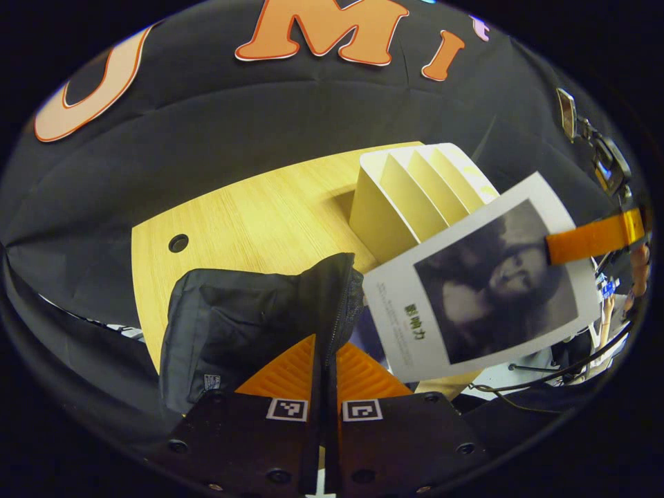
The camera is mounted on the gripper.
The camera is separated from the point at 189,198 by 20.4 in.
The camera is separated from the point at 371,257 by 19.6 in.
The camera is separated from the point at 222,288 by 13.9 in.
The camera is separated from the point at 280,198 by 22.5 in.
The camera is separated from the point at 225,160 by 18.8 in.
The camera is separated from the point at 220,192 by 22.2 in.
